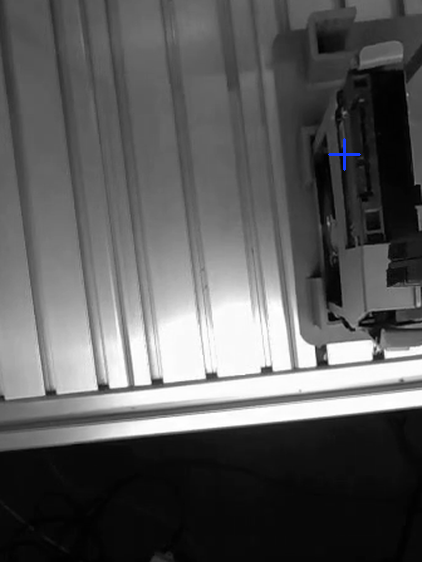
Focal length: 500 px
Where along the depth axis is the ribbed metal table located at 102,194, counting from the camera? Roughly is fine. 36 centimeters
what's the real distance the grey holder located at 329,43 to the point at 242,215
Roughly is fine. 13 centimeters
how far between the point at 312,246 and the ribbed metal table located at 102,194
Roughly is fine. 15 centimeters
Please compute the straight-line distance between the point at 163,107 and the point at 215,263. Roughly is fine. 12 centimeters
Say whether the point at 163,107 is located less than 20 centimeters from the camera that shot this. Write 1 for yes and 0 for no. 0
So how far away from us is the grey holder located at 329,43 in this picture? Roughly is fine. 33 centimeters
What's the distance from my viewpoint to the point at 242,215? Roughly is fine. 35 centimeters
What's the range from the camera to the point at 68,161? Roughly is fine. 36 centimeters
